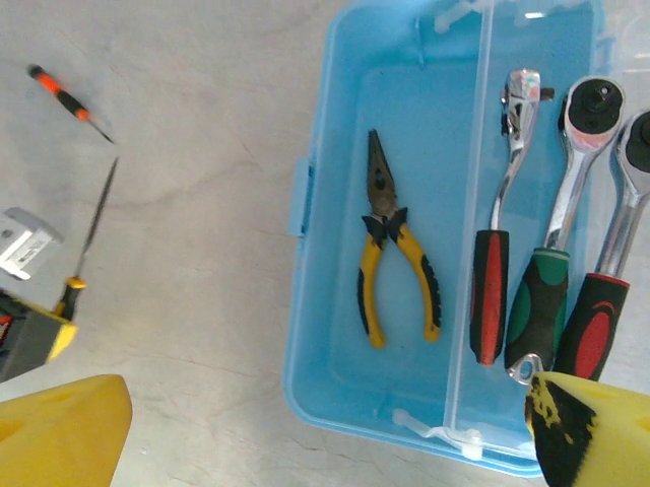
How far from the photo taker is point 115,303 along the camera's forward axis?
14.84 inches

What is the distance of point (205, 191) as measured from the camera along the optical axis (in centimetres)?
35.9

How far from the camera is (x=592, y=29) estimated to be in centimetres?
21.1

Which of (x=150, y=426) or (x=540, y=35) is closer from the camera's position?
(x=540, y=35)

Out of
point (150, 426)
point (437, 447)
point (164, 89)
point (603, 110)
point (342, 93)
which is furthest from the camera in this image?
point (164, 89)

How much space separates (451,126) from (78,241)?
366 millimetres

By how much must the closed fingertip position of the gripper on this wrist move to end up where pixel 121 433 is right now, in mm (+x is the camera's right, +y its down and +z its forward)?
(-47, 8, -2)

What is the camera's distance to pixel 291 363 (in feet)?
0.79

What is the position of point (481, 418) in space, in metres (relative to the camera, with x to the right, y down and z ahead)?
(0.107, 0.115, 0.263)

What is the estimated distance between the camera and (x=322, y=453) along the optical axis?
0.992ft

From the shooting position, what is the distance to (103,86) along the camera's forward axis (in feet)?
1.35

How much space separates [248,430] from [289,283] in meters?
0.12

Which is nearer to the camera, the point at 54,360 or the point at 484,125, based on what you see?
the point at 484,125

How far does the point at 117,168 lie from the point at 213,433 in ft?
0.87

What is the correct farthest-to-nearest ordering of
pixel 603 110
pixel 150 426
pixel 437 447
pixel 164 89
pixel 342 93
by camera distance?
pixel 164 89 → pixel 150 426 → pixel 342 93 → pixel 437 447 → pixel 603 110

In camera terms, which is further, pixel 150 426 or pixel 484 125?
pixel 150 426

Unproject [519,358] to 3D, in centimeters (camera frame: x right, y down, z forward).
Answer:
(9.3, 5.3, 18.5)

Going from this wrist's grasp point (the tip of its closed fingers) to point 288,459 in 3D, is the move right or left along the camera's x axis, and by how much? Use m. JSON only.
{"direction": "left", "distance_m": 0.026}

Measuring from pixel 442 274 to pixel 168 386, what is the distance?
253mm

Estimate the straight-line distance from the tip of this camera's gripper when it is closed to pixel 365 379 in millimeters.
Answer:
212

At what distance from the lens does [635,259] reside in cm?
25.4

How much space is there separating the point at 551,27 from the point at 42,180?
47.6 cm

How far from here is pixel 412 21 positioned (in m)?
0.26

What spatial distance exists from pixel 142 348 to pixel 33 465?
1.065 feet

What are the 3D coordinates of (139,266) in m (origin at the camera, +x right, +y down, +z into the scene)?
(-0.169, 0.020, 0.373)

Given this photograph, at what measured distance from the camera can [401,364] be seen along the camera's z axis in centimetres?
28.7

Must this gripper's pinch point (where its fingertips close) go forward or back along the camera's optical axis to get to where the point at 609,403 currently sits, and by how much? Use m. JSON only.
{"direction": "back", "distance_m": 0.019}
